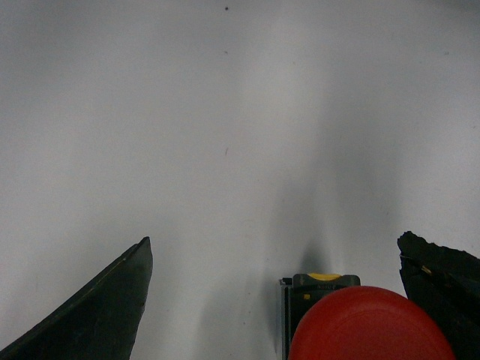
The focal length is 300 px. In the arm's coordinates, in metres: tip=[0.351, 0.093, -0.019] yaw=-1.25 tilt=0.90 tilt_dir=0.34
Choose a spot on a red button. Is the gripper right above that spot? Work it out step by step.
Red button: at (371, 326)
Where the gripper would land: (269, 265)
Offset right in the picture: about 0.020 m
Offset up in the picture: about -0.020 m
Picture right, in the arm's axes = (cos(yaw), sin(yaw)) = (cos(-1.25), sin(-1.25)) = (0.315, -0.949)
Picture up, in the arm's axes = (-sin(yaw), cos(yaw)) = (0.949, 0.315)
Move = offset right * picture right + offset up * picture up = 0.020 * (0.315, -0.949) + (-0.020) * (0.949, 0.315) = (-0.013, -0.025) m
Goal = tip + move = (0.351, 0.093) + (-0.013, -0.025) = (0.338, 0.068) m
Distance to move = sqrt((-0.013)^2 + (-0.025)^2) = 0.028 m
Lined up (within 0.02 m)? 0.028 >= 0.02, so no
